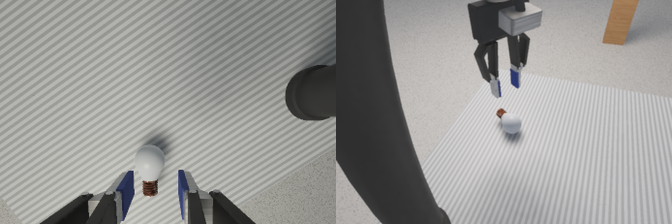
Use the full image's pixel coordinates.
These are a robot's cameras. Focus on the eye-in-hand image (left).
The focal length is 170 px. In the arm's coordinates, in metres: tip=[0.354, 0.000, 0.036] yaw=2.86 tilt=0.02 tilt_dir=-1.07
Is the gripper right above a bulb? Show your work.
Bulb: pixel (149, 168)
Spot straight below the gripper: (161, 155)
Offset right in the picture: about -0.018 m
Offset up in the picture: about -0.017 m
Picture right, in the arm's axes = (cos(yaw), sin(yaw)) = (cos(2.86), sin(2.86)) = (-0.961, 0.278)
Picture up, in the arm's axes = (-sin(yaw), cos(yaw)) = (-0.278, -0.961)
Move = offset right * picture right + offset up * picture up = -0.018 * (-0.961, 0.278) + (-0.017) * (-0.278, -0.961) = (0.022, 0.011) m
Target = tip + move = (0.354, 0.000) + (0.022, 0.011) = (0.376, 0.011) m
Length of the move = sqrt(0.022^2 + 0.011^2) = 0.025 m
Lined up (within 0.02 m)? 0.025 >= 0.02, so no
